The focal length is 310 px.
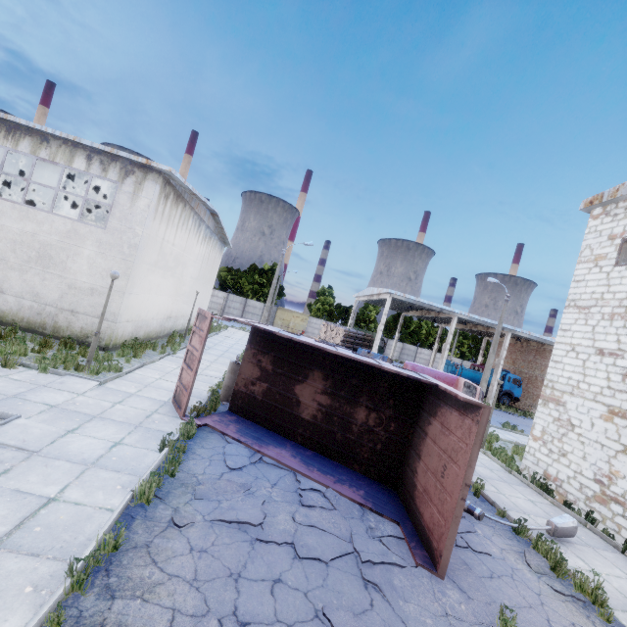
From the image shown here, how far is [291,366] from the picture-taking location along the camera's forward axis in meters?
9.47

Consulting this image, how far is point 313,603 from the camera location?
14.1 feet

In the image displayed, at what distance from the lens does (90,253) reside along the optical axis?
12992 mm

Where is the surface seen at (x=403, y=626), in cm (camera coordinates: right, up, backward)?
(125, -435, -436)

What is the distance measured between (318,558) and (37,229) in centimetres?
1553

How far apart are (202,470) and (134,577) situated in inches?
106

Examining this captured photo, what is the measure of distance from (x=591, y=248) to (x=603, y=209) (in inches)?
61.6

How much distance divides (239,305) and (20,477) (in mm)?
41819

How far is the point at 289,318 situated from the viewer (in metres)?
55.5

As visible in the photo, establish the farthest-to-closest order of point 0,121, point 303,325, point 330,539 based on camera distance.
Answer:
point 303,325 > point 0,121 > point 330,539

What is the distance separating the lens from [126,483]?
5.64 meters

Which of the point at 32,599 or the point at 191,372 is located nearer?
the point at 32,599

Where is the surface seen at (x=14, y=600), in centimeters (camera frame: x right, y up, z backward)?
(-321, -307, -336)

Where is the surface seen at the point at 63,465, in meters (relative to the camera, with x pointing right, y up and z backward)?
(-4.49, -2.73, -5.62)

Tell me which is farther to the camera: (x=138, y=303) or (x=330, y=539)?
(x=138, y=303)

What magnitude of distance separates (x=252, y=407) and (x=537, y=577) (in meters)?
7.68

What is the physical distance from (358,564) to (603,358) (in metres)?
10.9

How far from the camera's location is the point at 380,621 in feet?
14.2

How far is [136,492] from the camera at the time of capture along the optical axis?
17.6 feet

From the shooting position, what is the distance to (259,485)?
6.73m

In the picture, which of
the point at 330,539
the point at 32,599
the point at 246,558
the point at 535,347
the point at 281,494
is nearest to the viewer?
the point at 32,599

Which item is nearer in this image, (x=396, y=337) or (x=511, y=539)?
(x=511, y=539)

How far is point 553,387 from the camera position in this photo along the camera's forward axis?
12.1 meters
